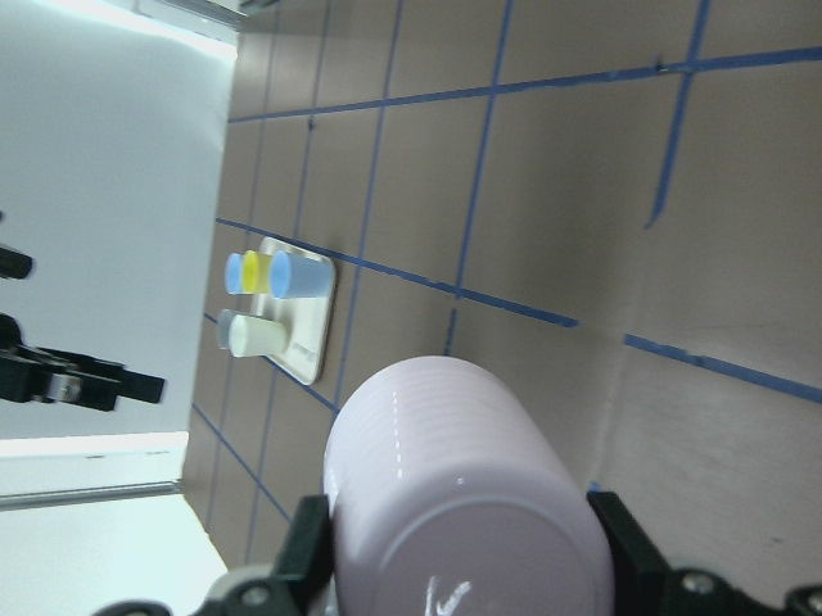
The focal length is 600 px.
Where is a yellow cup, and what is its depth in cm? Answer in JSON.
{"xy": [254, 262], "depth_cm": 103.8}
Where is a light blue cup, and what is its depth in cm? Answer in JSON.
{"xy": [298, 276], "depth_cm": 92.9}
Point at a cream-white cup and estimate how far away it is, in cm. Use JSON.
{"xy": [460, 513], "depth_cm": 11.1}
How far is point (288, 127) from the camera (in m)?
1.159
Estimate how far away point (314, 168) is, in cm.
106.1
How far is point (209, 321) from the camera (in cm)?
146.9
